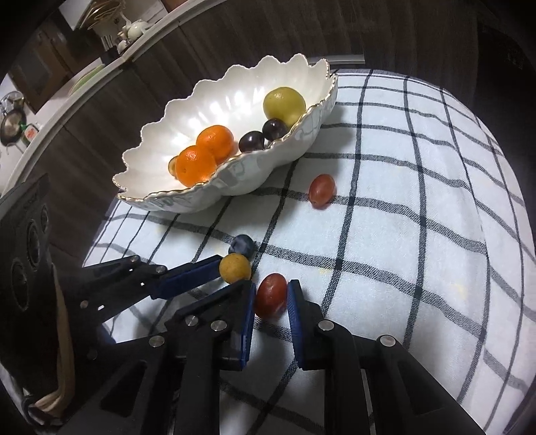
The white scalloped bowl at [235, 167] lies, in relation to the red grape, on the left side of it in the image.
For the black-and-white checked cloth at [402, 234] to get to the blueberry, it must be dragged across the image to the left.
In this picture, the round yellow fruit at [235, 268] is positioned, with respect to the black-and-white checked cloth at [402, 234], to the left.
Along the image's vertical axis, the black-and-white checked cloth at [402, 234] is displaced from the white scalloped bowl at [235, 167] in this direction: down.
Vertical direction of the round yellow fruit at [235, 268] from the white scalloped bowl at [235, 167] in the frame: down
